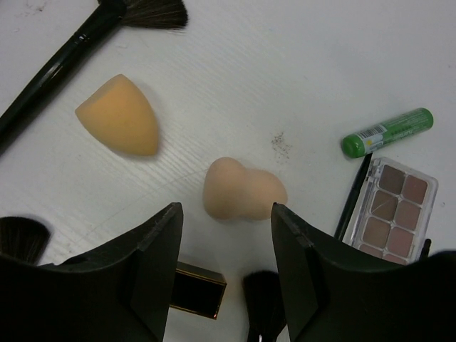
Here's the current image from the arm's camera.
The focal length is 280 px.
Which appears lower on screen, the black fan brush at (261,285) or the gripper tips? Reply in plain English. In the photo, the black fan brush at (261,285) appears lower than the gripper tips.
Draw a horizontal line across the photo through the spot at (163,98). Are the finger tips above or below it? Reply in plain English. In the photo, the finger tips are below the spot at (163,98).
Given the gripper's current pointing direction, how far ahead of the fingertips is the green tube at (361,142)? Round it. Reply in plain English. Around 7 centimeters to go.
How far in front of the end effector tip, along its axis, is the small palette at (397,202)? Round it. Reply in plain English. Roughly 4 centimeters.
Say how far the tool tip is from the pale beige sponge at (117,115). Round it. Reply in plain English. 8 centimeters, roughly.
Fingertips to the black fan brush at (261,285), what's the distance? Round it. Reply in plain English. Around 7 centimeters, I'd say.
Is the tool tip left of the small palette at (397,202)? yes
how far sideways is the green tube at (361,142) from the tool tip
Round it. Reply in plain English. From here, 10 centimeters right.
